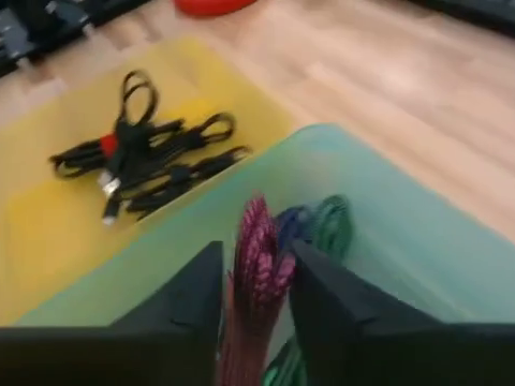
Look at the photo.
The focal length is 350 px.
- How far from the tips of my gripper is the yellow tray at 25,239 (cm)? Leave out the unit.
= 27.7
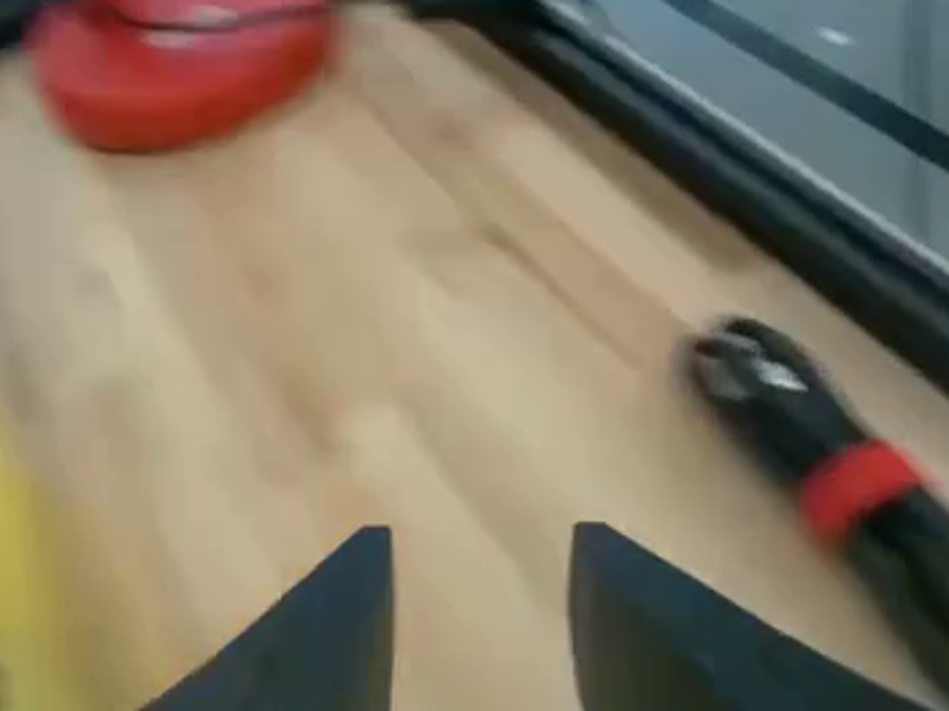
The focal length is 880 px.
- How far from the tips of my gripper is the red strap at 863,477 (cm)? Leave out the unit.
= 14.8
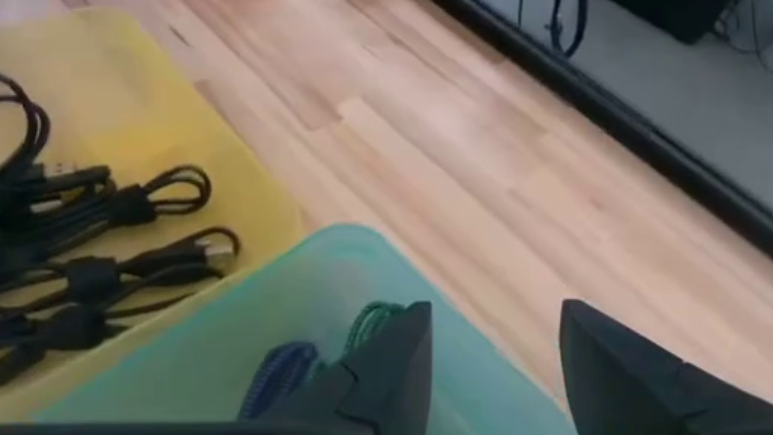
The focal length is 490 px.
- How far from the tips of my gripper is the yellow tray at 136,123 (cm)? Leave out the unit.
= 28.7
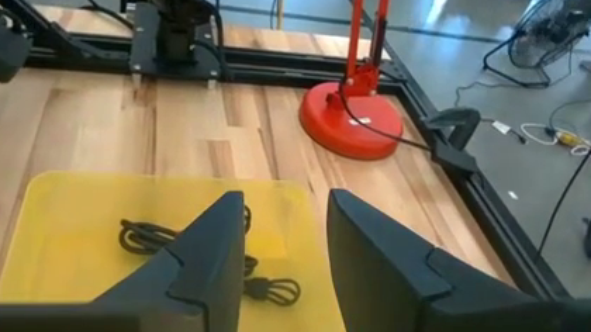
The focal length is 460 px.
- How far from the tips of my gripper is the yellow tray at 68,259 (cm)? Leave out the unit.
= 36.5
